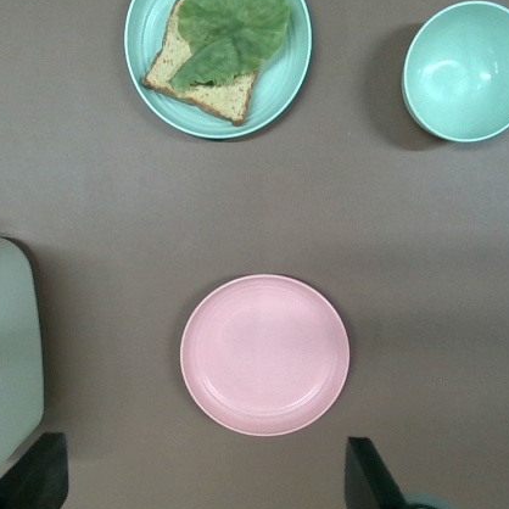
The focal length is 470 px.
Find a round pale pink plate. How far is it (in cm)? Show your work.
Pixel: (264, 351)
Opposite edges: (180, 355), (348, 355)
Apparent size = 348 - 180 = 168 px
Actual size ≈ 20.0 cm
Depth = focal length · actual size / apparent size = 470 · 20.0 / 168 = 56.0 cm
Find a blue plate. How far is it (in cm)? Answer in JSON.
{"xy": [280, 78], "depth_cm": 51.8}
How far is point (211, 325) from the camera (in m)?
0.566
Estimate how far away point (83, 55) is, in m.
0.526
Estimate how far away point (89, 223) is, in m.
0.557
